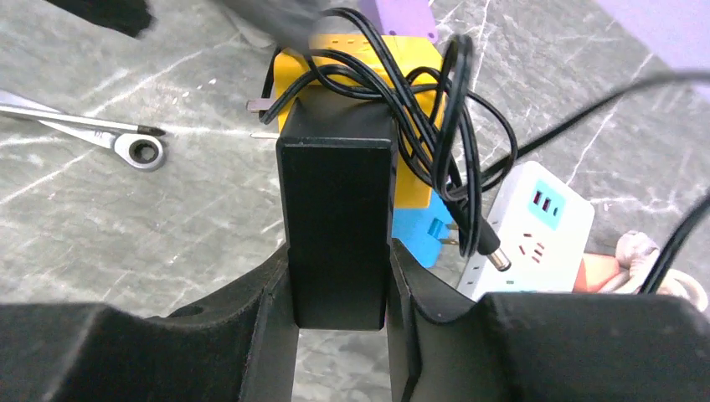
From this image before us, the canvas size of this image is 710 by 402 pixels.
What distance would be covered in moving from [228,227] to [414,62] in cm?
16.4

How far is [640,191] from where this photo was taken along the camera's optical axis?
390mm

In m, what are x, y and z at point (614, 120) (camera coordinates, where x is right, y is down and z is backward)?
(0.285, -0.089, -0.404)

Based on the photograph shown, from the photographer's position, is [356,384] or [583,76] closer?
[356,384]

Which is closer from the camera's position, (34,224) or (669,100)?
(34,224)

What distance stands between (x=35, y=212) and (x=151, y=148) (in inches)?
2.75

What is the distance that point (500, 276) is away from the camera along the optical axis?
26.4 centimetres

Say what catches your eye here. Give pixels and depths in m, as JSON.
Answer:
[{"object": "yellow socket cube", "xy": [409, 52], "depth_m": 0.138}, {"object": "black plug block", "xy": [335, 208], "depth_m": 0.097}]

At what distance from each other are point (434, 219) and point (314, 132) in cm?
19.7

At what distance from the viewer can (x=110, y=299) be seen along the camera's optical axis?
205mm

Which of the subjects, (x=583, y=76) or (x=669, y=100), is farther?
(x=669, y=100)

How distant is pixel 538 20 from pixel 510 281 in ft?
1.004

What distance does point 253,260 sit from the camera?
0.779 ft

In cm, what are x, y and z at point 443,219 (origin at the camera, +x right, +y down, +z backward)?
(6.2, 1.5, -27.6)

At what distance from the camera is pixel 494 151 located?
332 mm

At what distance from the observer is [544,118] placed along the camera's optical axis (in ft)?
1.197

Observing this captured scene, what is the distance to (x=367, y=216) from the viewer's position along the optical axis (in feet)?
0.321

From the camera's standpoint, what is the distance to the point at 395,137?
0.303 ft
